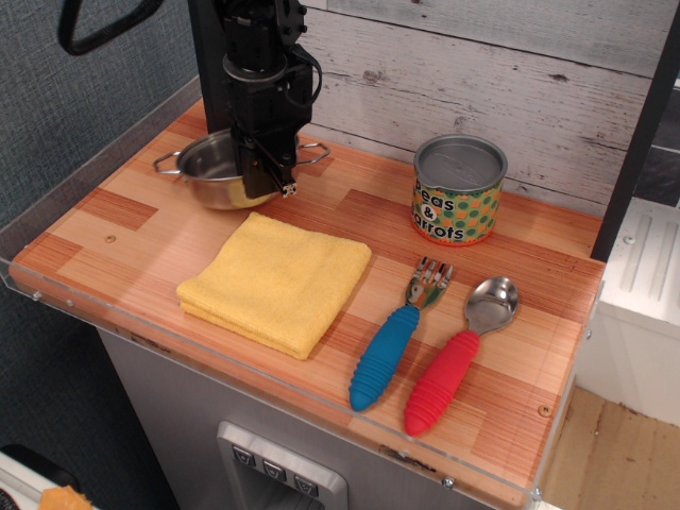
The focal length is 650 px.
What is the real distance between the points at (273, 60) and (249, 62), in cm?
1.5
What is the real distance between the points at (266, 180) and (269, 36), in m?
0.120
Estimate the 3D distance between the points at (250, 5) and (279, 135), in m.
0.084
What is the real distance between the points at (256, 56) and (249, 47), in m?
0.007
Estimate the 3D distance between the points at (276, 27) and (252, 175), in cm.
10.9
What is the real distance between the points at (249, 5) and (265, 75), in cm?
4.1
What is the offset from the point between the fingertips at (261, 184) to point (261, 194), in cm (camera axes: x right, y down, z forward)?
0.1, 0.9, -0.8
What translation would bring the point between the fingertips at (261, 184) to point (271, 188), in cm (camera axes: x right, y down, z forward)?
0.8, 0.4, -0.8
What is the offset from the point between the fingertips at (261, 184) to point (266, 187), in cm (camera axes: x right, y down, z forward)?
0.5, 0.4, -1.2
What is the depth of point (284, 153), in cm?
42.3
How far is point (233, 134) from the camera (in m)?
0.464
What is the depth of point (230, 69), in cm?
40.2
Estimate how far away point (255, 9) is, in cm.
38.6
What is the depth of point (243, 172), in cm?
48.4
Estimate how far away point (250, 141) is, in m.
0.465
